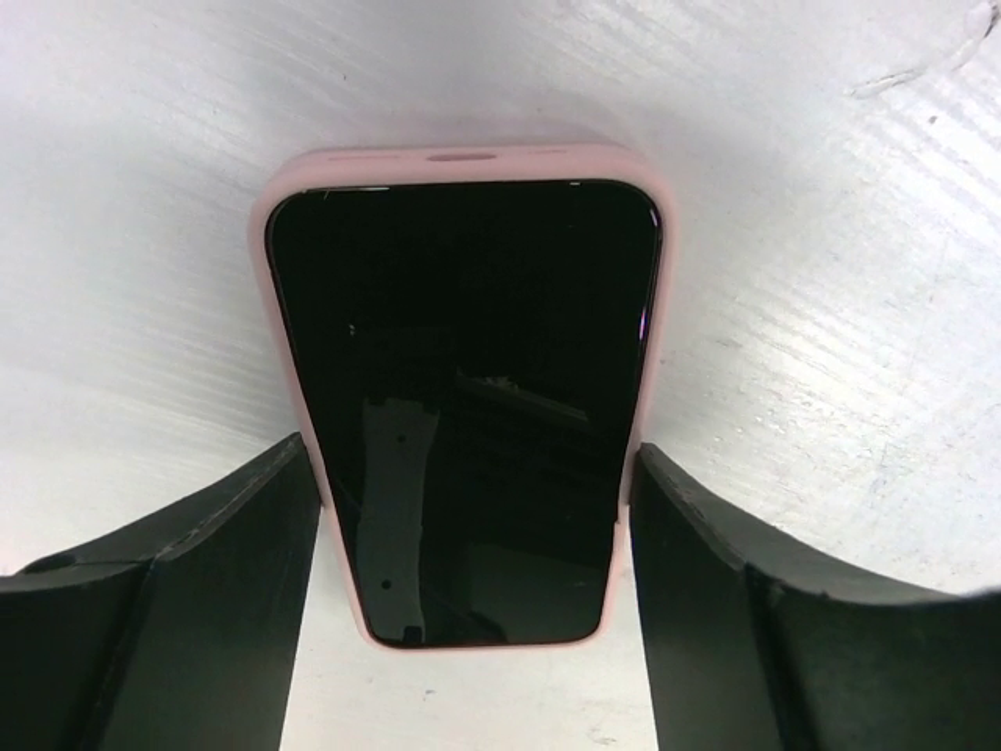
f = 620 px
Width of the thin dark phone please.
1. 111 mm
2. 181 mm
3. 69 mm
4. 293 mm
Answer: 3
